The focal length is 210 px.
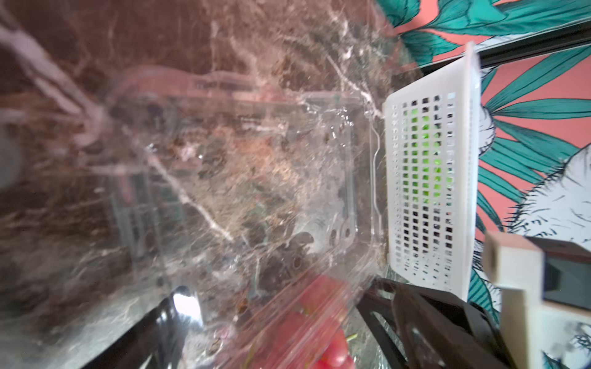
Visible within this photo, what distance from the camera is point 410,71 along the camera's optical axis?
0.43 metres

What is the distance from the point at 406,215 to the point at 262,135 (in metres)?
0.27

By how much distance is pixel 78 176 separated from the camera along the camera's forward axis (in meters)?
0.09

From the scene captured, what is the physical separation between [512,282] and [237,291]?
0.17m

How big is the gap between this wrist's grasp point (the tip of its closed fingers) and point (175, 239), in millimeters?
70

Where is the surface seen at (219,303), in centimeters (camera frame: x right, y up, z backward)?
(-4.6, -7.7, -13.6)

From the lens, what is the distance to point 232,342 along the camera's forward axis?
0.472 feet

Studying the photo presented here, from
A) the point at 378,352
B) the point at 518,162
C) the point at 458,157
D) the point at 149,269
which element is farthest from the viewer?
the point at 518,162

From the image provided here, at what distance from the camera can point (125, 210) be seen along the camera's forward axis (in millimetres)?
99

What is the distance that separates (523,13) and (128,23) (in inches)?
23.69

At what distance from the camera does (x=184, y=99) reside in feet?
0.38

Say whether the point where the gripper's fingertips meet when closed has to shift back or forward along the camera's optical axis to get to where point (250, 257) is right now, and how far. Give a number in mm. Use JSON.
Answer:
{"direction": "forward", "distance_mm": 57}

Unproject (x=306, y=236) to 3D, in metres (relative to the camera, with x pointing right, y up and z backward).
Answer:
(0.016, -0.052, -0.199)

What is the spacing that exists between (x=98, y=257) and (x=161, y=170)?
4.4 centimetres

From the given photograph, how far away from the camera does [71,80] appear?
0.09 m

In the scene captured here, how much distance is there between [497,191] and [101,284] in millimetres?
672

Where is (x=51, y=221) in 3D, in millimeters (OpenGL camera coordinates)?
(-95, -16, -82)

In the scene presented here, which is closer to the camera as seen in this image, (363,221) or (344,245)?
(344,245)

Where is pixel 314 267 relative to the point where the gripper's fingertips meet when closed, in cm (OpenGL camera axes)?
(2.5, -3.4, -11.5)

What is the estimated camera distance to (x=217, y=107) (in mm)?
130

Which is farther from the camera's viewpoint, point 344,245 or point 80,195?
point 344,245

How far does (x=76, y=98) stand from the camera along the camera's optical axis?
0.09 meters

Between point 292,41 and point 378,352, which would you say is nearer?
point 292,41

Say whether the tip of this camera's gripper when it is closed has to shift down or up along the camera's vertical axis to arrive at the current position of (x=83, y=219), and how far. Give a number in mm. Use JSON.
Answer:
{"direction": "up", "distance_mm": 34}

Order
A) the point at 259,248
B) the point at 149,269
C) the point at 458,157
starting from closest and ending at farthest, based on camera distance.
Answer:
1. the point at 149,269
2. the point at 259,248
3. the point at 458,157

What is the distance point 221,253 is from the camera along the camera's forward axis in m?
0.14

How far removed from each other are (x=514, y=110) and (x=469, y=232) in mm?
397
